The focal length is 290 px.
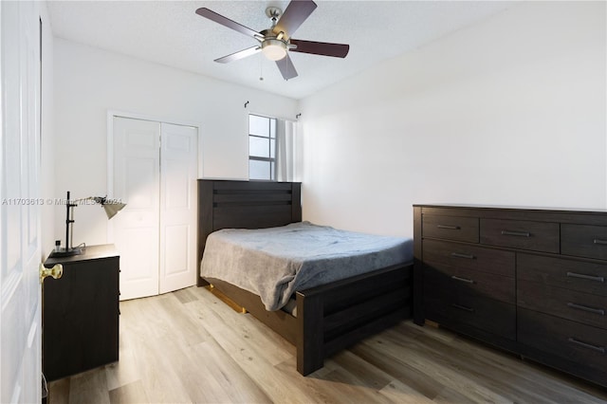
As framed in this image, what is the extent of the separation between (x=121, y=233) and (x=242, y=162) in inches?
68.4

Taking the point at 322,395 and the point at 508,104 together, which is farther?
the point at 508,104

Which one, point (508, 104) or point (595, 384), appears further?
point (508, 104)

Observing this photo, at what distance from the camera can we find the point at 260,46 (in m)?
2.30

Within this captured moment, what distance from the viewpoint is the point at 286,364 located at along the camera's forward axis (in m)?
2.01

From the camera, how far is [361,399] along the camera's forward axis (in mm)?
1673

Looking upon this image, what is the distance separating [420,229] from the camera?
2.57 metres

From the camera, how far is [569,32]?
214cm

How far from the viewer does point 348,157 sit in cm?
389

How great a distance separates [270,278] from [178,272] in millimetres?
1859

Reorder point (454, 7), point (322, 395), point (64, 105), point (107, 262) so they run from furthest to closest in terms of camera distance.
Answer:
point (64, 105) > point (454, 7) > point (107, 262) > point (322, 395)

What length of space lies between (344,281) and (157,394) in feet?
4.52

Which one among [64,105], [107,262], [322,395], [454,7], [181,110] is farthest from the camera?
[181,110]

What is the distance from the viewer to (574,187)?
213 cm

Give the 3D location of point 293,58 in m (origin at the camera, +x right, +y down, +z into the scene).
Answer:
(-0.12, -1.67, 3.32)

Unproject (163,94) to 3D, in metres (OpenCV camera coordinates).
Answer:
(-1.69, -1.30, 3.45)

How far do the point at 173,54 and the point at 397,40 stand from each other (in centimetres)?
243

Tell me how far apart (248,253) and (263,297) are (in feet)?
1.69

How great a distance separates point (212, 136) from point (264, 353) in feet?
9.13

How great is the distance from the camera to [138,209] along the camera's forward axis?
3.27 metres

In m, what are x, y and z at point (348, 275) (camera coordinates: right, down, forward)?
(0.35, 0.58, 2.24)

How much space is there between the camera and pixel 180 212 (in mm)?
3562
